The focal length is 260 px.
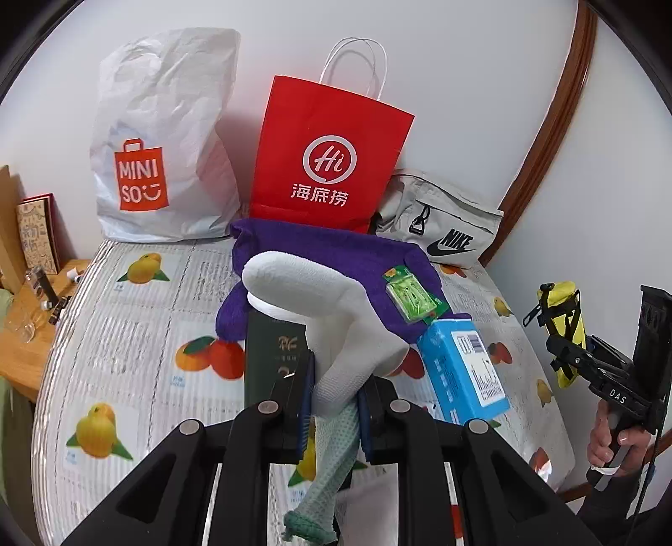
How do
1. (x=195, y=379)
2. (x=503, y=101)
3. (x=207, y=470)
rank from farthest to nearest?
(x=503, y=101)
(x=195, y=379)
(x=207, y=470)

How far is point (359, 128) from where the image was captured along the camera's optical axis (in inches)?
13.18

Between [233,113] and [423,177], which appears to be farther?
[423,177]

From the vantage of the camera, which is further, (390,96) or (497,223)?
(497,223)

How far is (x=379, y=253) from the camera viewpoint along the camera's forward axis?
1.592 ft

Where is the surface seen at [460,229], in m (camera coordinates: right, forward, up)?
(0.283, 0.503, 0.137)

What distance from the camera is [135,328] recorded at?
0.808 feet

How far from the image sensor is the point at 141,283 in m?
0.290

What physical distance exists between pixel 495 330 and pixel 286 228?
0.466 m

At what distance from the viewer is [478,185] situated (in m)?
0.595

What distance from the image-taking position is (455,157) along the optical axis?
0.524 metres

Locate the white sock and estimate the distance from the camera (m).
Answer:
(336, 306), 0.103 m

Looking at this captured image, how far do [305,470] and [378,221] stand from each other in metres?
0.460

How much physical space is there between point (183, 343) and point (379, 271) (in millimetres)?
341

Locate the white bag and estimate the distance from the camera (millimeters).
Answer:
(164, 139), 216 millimeters

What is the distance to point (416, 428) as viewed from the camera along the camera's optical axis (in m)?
0.064

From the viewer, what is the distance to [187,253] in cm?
35.4

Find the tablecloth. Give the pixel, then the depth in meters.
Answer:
(125,336), 0.235 meters

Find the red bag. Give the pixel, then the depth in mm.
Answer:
[328,159], 367 mm

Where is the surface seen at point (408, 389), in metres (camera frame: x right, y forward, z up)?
(0.102, 0.315, -0.130)

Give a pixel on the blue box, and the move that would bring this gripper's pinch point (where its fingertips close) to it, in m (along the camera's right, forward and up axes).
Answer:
[462,370], offset (0.166, 0.156, -0.065)

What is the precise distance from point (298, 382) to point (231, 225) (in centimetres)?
33.3

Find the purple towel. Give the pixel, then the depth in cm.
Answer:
[336, 256], 45.2 cm
